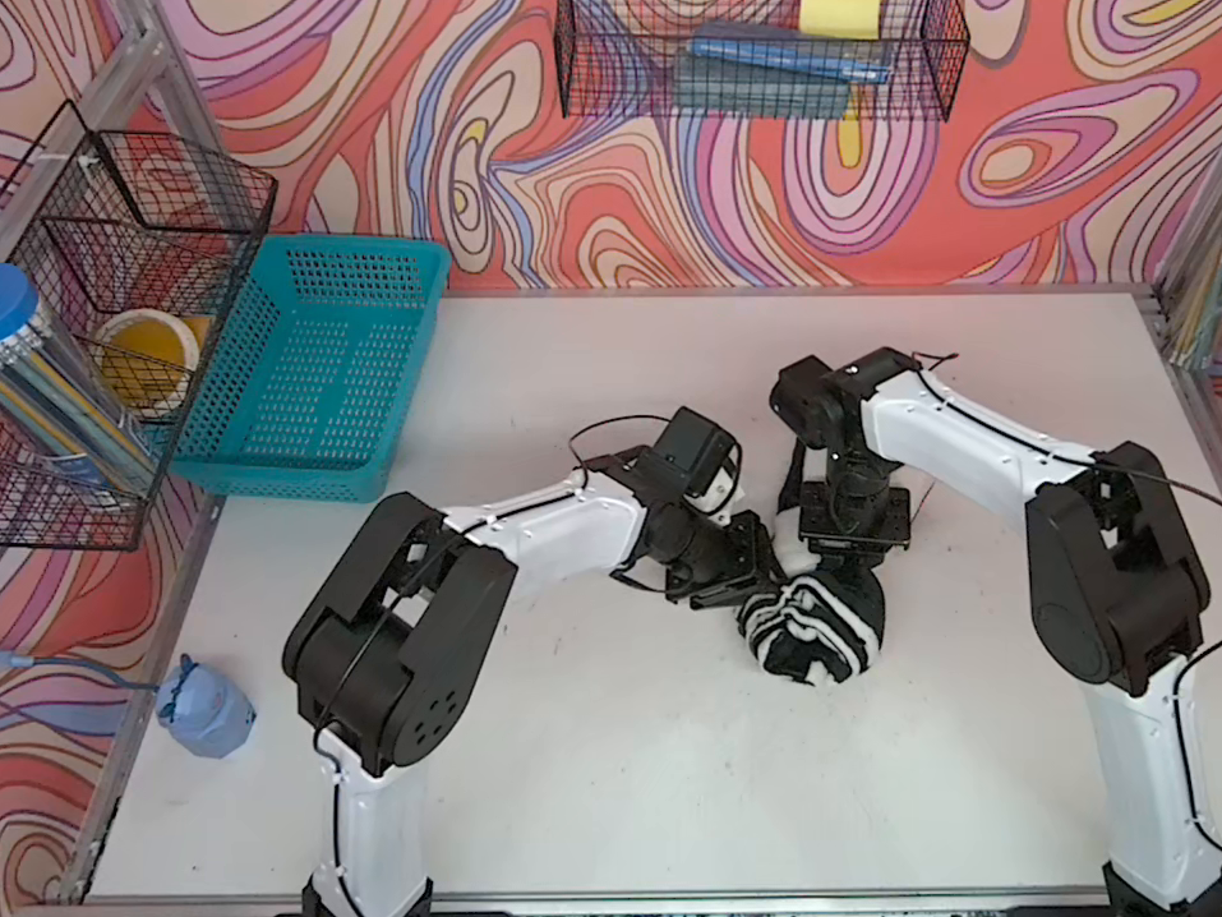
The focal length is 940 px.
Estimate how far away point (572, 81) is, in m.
0.906
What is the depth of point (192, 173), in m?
1.076
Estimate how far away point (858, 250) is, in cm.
122.1
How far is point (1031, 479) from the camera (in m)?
0.586
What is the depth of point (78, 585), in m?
0.870
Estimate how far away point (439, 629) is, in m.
0.508
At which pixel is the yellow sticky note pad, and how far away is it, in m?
(837, 0), 0.909 m
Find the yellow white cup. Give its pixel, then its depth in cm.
(148, 364), 71.6 cm
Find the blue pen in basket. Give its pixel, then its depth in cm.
(757, 54), 89.4 cm
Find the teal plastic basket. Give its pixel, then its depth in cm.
(307, 388), 112.9 cm
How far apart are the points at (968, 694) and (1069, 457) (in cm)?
39.2
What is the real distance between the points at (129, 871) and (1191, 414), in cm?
120.1
